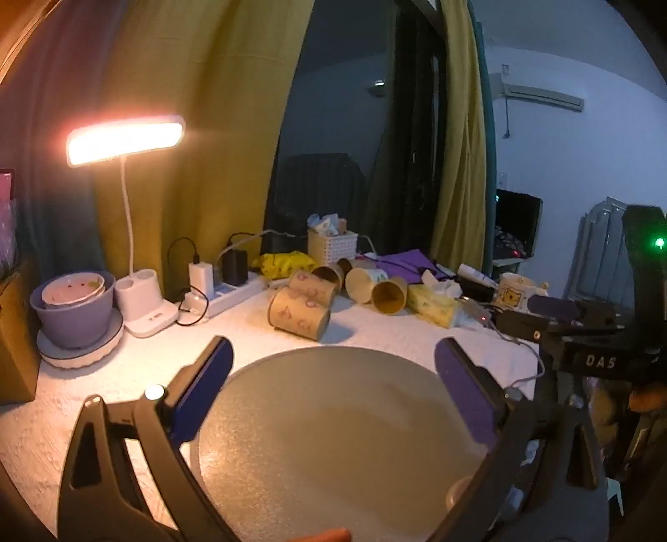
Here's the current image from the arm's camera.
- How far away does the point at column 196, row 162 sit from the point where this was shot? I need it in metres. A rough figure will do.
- 0.38 metres
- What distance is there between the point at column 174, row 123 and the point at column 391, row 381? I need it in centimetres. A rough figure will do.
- 43 centimetres
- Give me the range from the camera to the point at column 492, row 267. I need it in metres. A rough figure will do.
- 1.20 metres
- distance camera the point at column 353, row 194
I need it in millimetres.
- 920 millimetres
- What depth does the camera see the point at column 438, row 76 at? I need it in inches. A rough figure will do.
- 35 inches
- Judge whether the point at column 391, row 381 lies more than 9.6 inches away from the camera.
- yes
